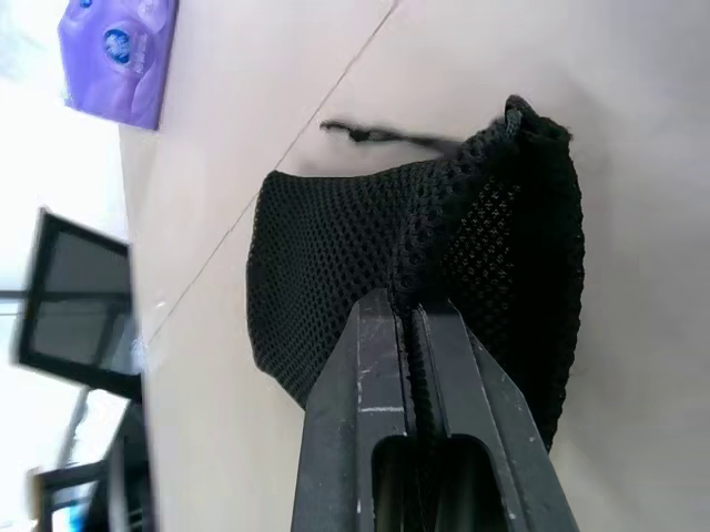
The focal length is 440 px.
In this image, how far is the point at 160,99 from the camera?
407mm

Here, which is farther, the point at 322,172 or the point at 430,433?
the point at 322,172

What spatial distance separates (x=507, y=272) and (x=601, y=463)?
4.7 cm

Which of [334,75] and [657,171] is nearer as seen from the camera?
[657,171]

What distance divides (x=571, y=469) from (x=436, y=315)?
2.23 inches

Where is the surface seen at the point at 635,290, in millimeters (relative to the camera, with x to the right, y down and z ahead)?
(59, 5, 94)

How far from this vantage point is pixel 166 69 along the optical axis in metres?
0.40

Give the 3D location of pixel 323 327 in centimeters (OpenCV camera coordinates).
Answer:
(-1.1, 1.9, 14.0)

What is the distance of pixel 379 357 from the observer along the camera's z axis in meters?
0.07

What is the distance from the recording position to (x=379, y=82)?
0.17 meters

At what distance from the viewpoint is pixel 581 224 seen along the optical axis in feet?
0.31

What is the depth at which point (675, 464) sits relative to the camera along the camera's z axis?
8.8 cm

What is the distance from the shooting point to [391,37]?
0.17 m

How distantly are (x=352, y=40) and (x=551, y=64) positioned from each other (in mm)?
88

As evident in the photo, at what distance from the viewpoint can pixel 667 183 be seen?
9.2cm

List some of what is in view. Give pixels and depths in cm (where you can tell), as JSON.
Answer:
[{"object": "black drawstring pouch", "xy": [333, 276], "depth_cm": 13.8}, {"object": "thin cord", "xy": [378, 136]}]

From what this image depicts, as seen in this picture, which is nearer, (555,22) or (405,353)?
(405,353)

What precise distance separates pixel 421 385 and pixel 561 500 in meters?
0.02
